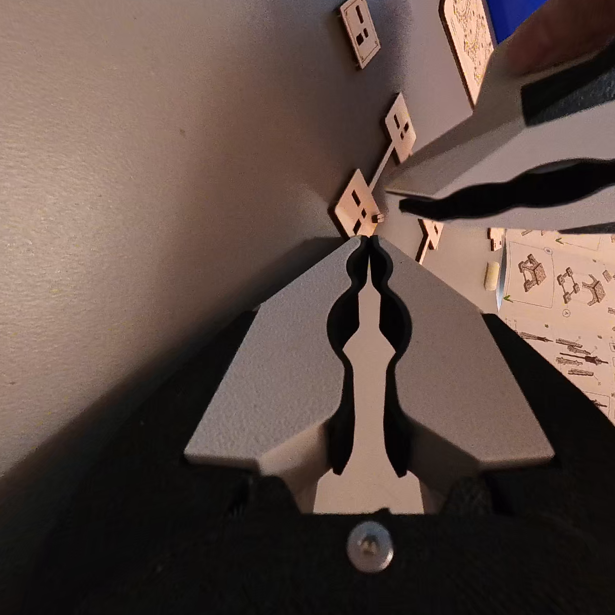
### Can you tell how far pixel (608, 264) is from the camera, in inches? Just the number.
14.7

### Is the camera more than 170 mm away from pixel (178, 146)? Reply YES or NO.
NO

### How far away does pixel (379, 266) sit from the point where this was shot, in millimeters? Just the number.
120

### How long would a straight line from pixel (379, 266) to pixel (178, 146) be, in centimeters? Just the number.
6.3

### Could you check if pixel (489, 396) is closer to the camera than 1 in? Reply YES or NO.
NO

